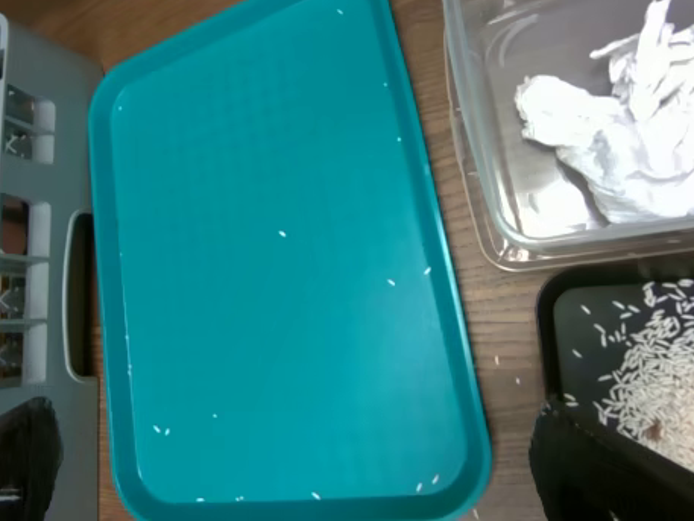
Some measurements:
Along the gripper frame's vertical axis, how far is the white napkin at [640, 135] from where the gripper points?
up by 0.6 in

Is the teal tray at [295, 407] within a radius of 26 in around the gripper fingertips?
yes

how far do I still have to push forward to be even with the white napkin
7.5 in

